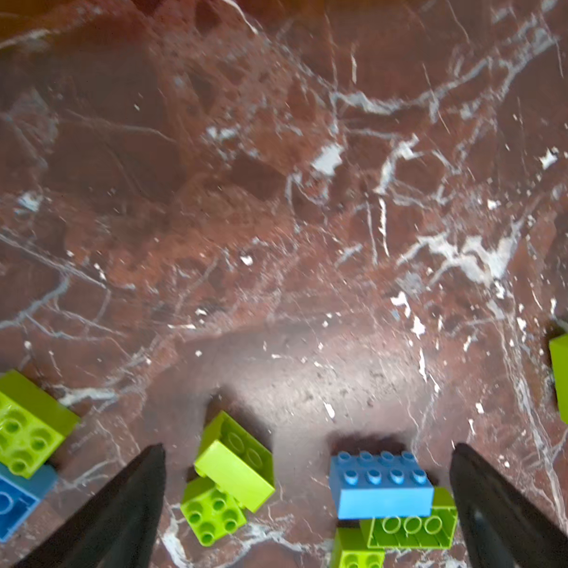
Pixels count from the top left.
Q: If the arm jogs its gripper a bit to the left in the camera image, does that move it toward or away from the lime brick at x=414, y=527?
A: away from
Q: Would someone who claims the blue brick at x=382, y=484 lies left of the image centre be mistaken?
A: yes
